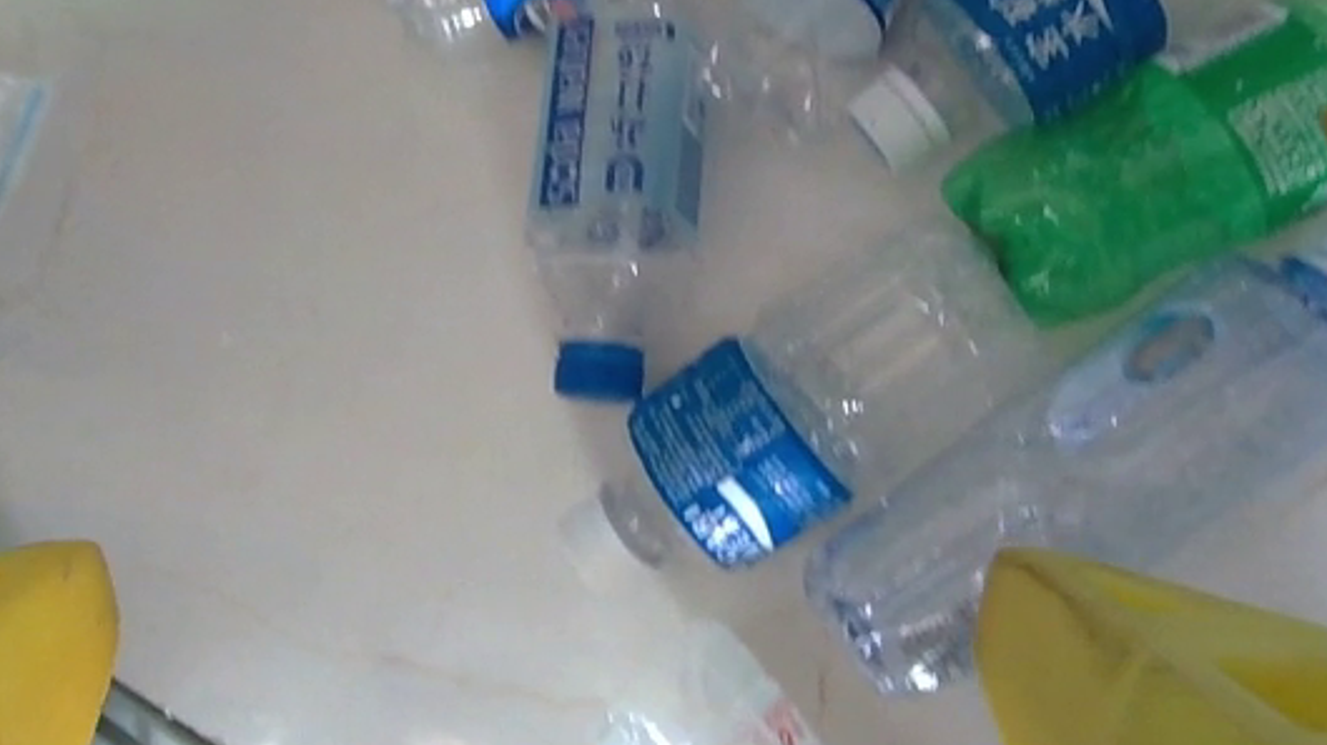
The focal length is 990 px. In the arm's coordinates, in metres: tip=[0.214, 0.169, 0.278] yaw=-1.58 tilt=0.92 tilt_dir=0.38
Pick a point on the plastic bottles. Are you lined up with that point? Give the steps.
Plastic bottles: at (613, 129)
Spot straight below the gripper: (881, 607)
Offset right in the image ≈ -0.073 m
Offset up in the image ≈ 0.161 m
Image right, in the arm's axes = (cos(yaw), sin(yaw)) = (cos(-1.58), sin(-1.58)) = (-0.009, -1.000)
Image up, in the arm's axes = (-sin(yaw), cos(yaw)) = (1.000, -0.009)
Move = offset right · image right + offset up · image up = -0.073 · (-0.009, -1.000) + 0.161 · (1.000, -0.009) = (0.162, 0.072) m
New position = tip + move = (0.214, 0.169) + (0.162, 0.072) = (0.376, 0.241) m
Length of the move = √(0.162² + 0.072²) = 0.177 m
Lined up (within 0.02 m)? 0.177 ≥ 0.02, so no
